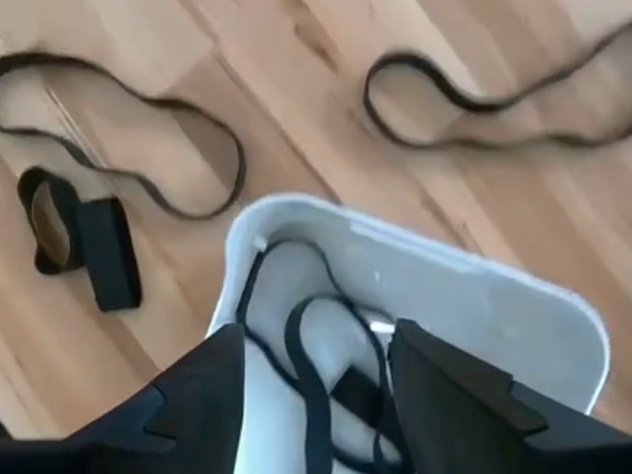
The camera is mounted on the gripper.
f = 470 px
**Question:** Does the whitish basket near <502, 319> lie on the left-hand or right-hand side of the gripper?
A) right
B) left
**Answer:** A

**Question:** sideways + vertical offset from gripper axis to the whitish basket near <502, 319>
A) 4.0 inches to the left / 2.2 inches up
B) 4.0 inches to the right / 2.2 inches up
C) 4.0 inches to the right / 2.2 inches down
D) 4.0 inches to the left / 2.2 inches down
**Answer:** C

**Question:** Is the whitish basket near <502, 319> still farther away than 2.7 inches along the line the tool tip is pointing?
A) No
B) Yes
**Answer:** B

